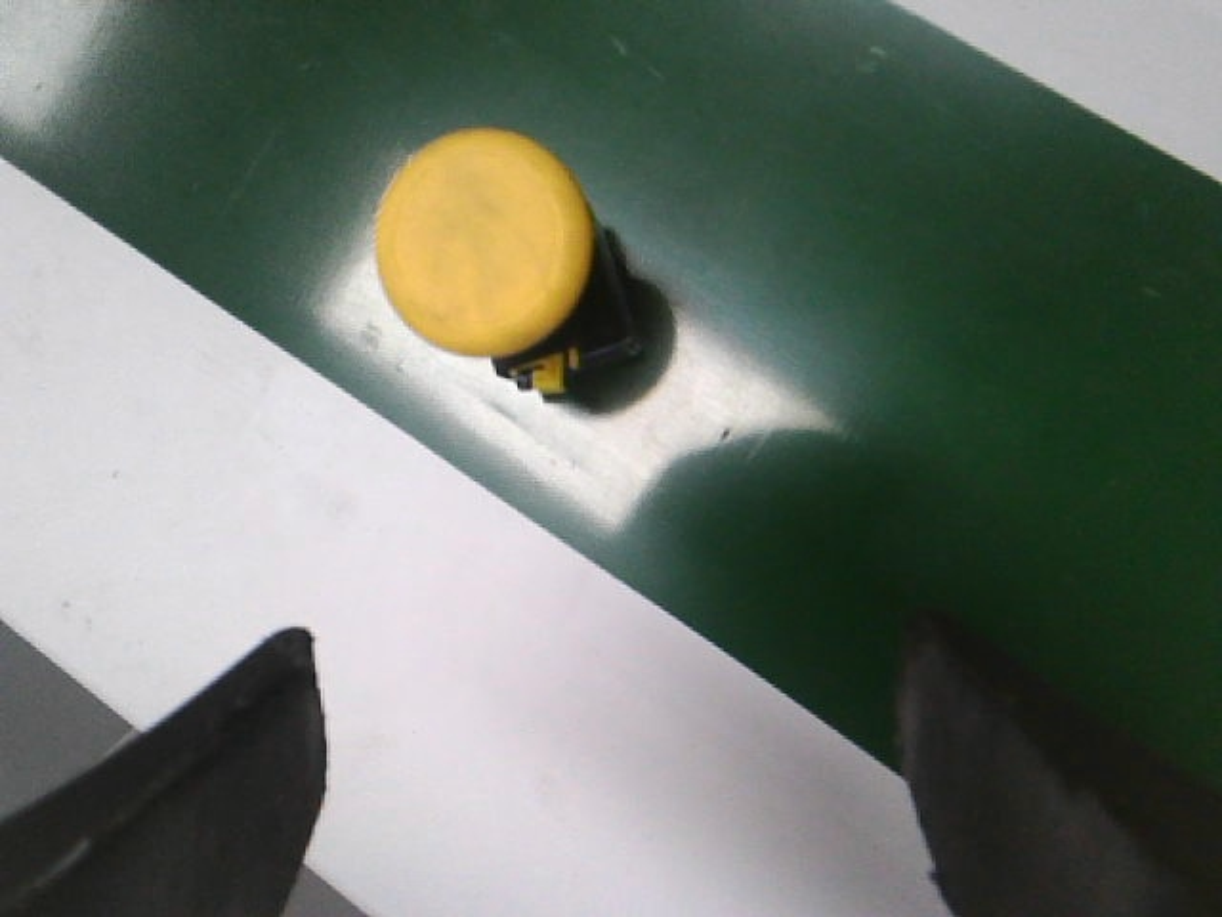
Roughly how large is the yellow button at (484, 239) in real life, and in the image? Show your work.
True size: about 3.8 cm
Endpoints: (434, 342), (533, 142)
Size in the image = sqrt((533 - 434)^2 + (342 - 142)^2) = 223 px
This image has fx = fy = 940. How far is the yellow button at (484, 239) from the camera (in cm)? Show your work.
Depth = focal length * true size / size in the image = 940 * 3.8 / 223 = 16.0 cm
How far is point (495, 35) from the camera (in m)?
0.236
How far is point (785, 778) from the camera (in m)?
0.289
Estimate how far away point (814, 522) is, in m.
0.220
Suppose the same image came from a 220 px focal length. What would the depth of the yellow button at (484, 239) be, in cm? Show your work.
Depth = focal length * true size / size in the image = 220 * 3.8 / 223 = 3.7 cm
